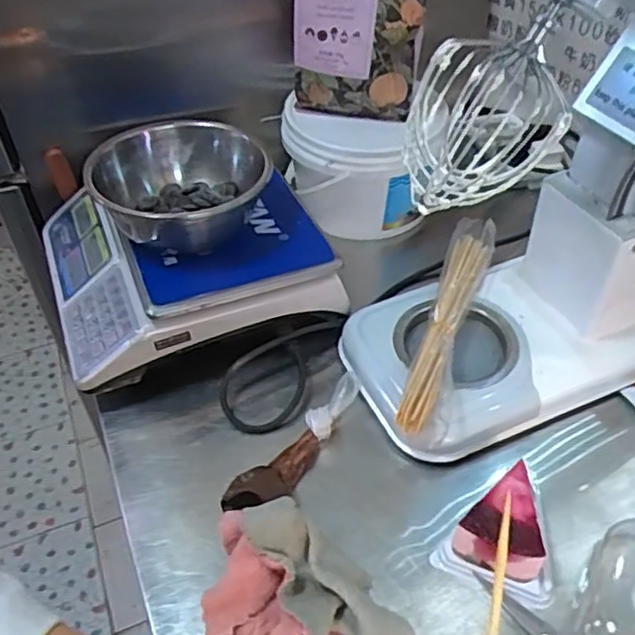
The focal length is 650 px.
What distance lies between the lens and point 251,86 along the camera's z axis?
1010 mm

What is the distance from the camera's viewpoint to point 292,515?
0.58 m

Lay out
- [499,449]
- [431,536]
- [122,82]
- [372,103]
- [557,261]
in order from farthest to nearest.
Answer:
[122,82] → [372,103] → [557,261] → [499,449] → [431,536]

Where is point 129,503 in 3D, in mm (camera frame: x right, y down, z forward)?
(-190, 188, 660)

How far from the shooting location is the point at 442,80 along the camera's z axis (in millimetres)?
605

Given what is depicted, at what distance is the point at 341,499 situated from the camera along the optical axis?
2.217 ft

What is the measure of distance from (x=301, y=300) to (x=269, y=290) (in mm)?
47

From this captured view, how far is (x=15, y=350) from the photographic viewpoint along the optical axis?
1.80 m

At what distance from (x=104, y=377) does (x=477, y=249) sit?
1.529ft

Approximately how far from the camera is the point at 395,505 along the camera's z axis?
66.1 centimetres

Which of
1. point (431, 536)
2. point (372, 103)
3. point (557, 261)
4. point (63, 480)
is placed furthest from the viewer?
point (63, 480)

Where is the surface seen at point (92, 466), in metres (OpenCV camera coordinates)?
(-0.538, 0.357, 1.556)

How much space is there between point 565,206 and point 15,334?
62.86 inches

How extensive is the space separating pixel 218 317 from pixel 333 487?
225 mm

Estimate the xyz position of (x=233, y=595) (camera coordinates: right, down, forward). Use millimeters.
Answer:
(-72, 238, 556)

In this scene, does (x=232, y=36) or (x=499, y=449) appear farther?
(x=232, y=36)

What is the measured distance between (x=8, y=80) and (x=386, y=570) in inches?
40.85

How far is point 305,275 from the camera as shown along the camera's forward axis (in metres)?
0.74

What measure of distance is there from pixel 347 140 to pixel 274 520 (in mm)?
516

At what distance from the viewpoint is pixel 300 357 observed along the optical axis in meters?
0.79

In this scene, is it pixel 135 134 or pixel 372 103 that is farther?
pixel 372 103

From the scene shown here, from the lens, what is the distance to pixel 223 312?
0.73 m
